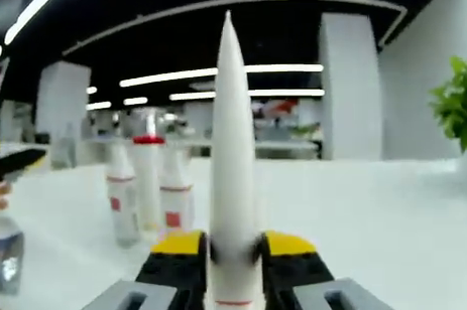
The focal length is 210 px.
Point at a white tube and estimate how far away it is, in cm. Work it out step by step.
Position in the image: (230, 150)
Endpoints: (211, 171), (254, 171)
Size in the image = 254 - 211 = 43 px
Real size: about 1.9 cm
Distance = focal length * real size / size in the image = 210 * 1.9 / 43 = 9.3 cm
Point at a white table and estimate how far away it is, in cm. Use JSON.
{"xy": [400, 230], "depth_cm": 21.5}
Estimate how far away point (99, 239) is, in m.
0.216
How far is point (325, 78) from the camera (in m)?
2.807
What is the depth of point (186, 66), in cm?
460.9
